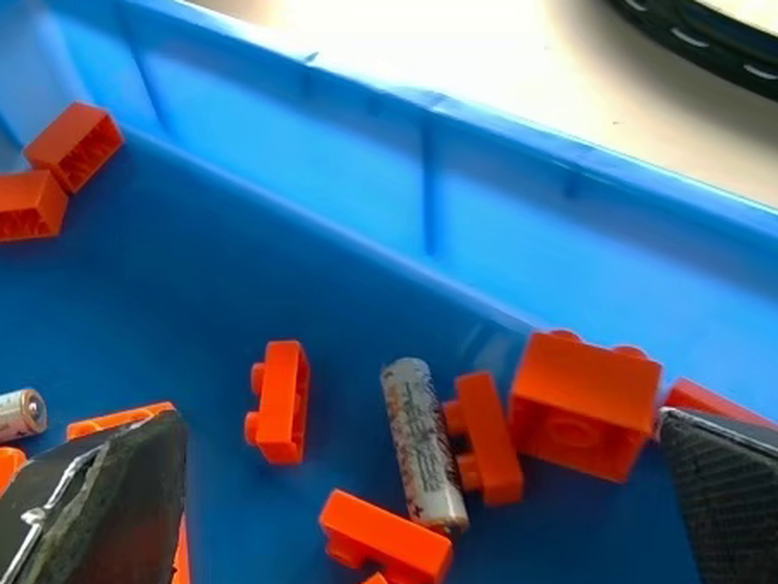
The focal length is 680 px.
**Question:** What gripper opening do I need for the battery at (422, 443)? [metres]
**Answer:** 0.013m

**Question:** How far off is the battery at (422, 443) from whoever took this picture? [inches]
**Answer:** 6.5in

